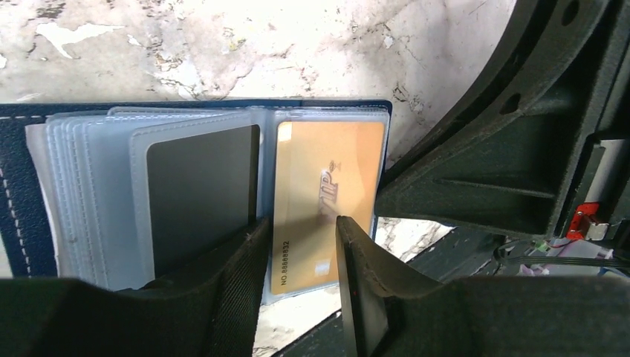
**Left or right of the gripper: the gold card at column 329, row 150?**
right

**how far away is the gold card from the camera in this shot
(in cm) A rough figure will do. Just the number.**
15

